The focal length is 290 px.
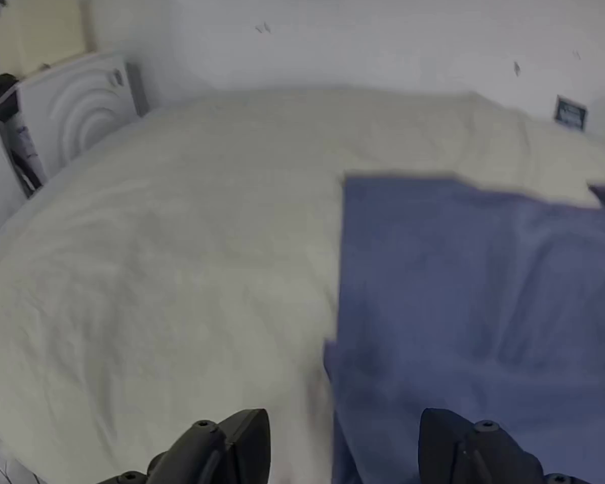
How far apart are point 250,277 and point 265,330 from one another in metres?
0.057

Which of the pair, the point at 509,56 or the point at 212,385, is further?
the point at 509,56

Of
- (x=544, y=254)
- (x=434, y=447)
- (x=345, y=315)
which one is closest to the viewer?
(x=434, y=447)

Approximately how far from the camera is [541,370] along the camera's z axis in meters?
0.148

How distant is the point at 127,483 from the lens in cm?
5.2

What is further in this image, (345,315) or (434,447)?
(345,315)

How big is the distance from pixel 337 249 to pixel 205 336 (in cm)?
13.7

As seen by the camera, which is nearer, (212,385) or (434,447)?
(434,447)

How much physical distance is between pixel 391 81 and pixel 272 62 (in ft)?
1.530

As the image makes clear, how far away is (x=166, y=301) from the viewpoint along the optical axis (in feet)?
0.776

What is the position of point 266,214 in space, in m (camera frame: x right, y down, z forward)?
(-0.040, -0.030, 0.315)

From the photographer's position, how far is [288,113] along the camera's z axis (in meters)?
0.622

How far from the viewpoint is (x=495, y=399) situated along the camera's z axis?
5.59 inches

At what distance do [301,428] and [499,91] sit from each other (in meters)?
1.277

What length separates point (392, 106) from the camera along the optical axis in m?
0.674

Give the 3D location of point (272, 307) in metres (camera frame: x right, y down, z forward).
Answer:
(-0.024, 0.051, 0.221)

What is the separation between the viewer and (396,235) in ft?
0.887

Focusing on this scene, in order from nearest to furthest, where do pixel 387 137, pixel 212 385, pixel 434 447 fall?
pixel 434 447, pixel 212 385, pixel 387 137

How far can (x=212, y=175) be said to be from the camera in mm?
404

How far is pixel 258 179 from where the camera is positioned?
377mm

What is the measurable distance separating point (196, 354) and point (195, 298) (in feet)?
0.176

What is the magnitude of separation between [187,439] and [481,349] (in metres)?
0.196

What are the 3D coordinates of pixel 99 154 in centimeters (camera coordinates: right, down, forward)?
(-54.5, -25.2, 64.3)
